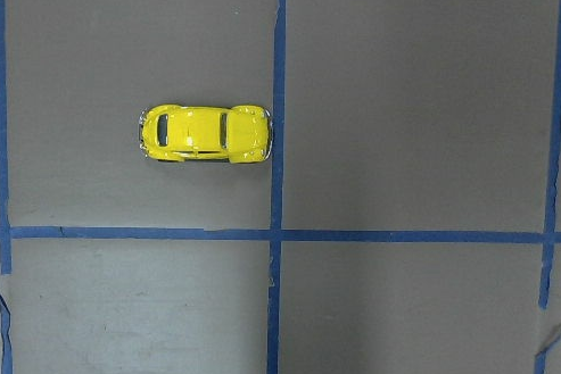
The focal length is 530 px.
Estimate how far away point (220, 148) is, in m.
0.43
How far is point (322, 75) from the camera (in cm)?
45.6
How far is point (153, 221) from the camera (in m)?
0.47
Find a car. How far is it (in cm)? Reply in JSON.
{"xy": [178, 133], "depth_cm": 43.0}
